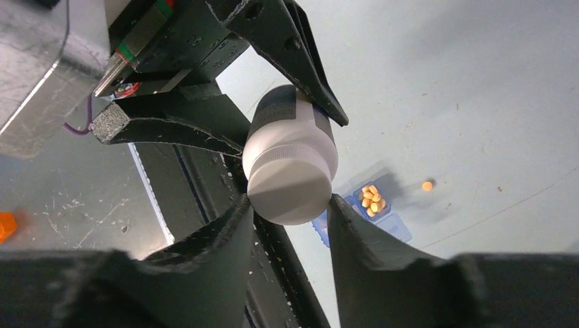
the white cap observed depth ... 13.0 centimeters
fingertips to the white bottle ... 3.0 centimeters
